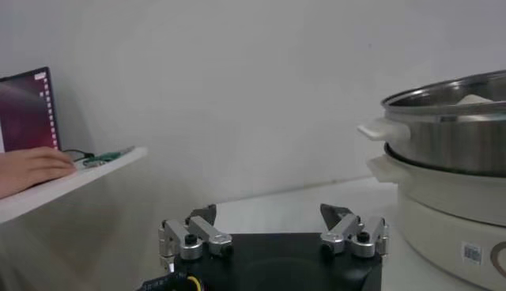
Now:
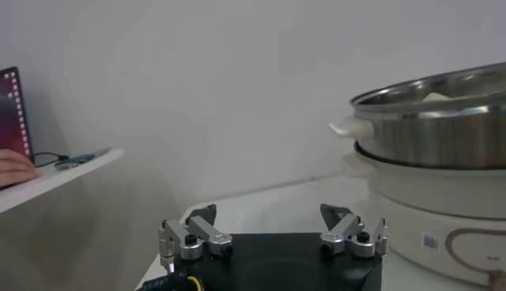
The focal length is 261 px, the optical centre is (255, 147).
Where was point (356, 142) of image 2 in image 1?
[387, 145]
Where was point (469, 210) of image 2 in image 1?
out of view
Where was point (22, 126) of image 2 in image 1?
[52, 123]
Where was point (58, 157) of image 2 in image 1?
[84, 155]
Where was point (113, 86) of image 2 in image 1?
[137, 86]
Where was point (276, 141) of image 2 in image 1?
[298, 142]
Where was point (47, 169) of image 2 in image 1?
[78, 166]
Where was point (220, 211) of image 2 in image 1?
[241, 212]
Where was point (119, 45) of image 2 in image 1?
[144, 46]
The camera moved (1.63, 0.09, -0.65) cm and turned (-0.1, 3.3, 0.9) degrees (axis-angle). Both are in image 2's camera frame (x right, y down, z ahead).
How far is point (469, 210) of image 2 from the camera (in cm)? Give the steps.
Same point in image 1: out of view, so can't triangulate
Estimated depth: about 26.6 cm
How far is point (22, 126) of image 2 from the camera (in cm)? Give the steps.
Same point in image 1: (52, 123)
Lens distortion: small
Without the rotation = (52, 123) rotated by (0.1, -3.3, -0.9) degrees = (26, 125)
Parallax in x = 26 - 22 = 4 px, too small to triangulate
Estimated depth: about 66.0 cm
